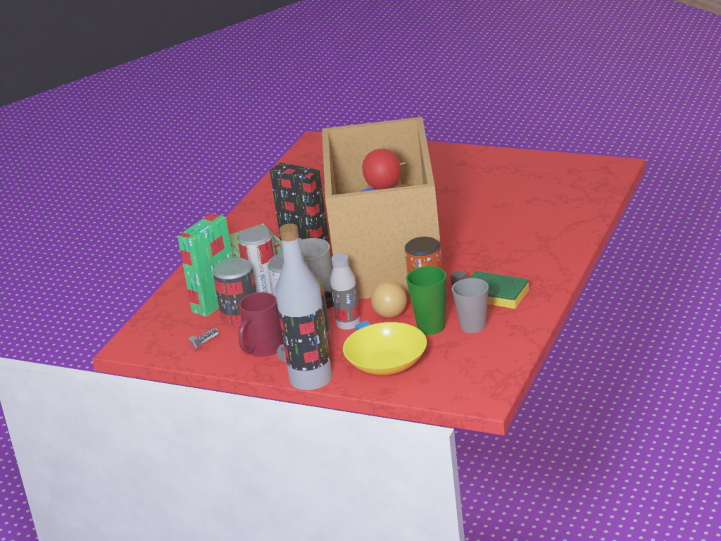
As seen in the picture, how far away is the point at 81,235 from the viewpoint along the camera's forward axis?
4819 mm

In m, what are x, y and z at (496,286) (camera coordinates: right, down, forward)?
(0.250, 0.029, 2.913)

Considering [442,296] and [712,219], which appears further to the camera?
[712,219]

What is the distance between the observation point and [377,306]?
2874 mm

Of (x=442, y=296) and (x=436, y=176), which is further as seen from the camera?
(x=436, y=176)

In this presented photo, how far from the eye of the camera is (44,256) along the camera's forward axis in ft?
15.53

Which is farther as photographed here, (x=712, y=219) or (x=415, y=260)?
(x=712, y=219)

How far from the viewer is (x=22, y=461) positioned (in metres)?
2.72

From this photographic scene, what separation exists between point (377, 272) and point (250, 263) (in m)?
0.24

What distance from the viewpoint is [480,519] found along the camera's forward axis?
3.47 metres

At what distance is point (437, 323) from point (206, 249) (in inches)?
18.00

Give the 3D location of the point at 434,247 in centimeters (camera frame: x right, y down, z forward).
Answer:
(13.4, -4.2, 286.5)

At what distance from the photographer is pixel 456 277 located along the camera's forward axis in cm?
296.2

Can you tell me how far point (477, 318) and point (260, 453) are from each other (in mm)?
530

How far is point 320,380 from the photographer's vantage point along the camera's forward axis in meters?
2.73

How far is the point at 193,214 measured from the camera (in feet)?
15.94

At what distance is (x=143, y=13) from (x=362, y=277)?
10.704 ft
